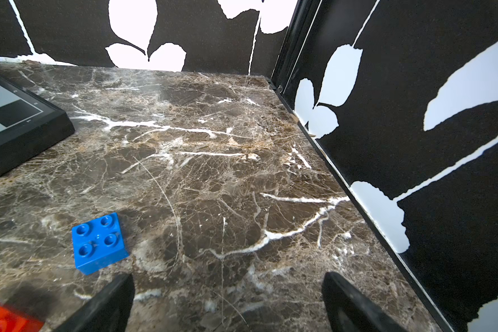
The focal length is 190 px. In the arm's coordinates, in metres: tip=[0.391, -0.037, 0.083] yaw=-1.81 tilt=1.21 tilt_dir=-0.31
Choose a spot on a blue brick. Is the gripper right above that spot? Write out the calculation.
Blue brick: pixel (98, 243)
Where the gripper would land: (209, 310)
Offset right in the image ≈ -0.090 m
Offset up in the image ≈ 0.034 m
Image right, in the arm's axes = (cos(yaw), sin(yaw)) = (cos(-1.81), sin(-1.81)) = (-0.237, -0.972)
Image up, in the arm's axes = (-sin(yaw), cos(yaw)) = (0.972, -0.237)
Move = offset right * image right + offset up * image up = -0.090 * (-0.237, -0.972) + 0.034 * (0.972, -0.237) = (0.054, 0.079) m
New position = tip + move = (0.391, -0.037) + (0.054, 0.079) = (0.445, 0.042) m
Length of the move = sqrt(0.054^2 + 0.079^2) = 0.096 m
Lined up (within 0.02 m)? 0.096 >= 0.02, so no
